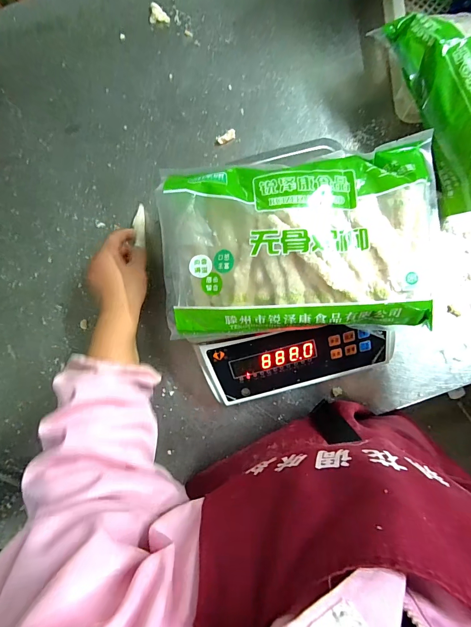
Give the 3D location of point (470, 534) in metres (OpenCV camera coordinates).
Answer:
(0.140, 0.132, 0.199)

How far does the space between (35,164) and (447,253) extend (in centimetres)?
71.2

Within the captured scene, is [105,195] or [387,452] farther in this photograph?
[105,195]

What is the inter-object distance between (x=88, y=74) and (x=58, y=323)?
0.44 meters

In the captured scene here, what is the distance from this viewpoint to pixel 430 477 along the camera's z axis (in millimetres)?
240

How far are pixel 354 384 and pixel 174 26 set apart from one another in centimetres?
68.4

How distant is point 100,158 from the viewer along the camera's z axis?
0.58 metres

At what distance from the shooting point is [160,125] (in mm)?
574

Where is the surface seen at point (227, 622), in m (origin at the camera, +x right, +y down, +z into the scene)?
(-0.005, 0.171, 0.184)

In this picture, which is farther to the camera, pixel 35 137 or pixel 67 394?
pixel 35 137

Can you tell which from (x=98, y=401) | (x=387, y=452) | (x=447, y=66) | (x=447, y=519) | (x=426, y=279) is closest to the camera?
(x=447, y=519)

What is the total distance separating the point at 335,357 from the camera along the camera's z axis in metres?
0.48

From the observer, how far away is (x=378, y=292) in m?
0.36

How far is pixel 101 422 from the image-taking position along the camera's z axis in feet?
1.15

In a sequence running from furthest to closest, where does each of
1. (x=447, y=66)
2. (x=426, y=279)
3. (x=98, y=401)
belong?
(x=426, y=279) → (x=447, y=66) → (x=98, y=401)

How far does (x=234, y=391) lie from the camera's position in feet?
1.61

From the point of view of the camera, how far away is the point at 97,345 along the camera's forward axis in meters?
0.42

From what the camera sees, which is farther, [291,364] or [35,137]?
[35,137]

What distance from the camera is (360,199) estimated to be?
0.37m

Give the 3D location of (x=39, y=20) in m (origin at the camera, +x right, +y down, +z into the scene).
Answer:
(-0.354, -0.530, 0.602)

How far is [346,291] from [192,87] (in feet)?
1.53

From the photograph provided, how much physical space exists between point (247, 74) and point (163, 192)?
36.0 cm

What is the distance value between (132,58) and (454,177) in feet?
1.88
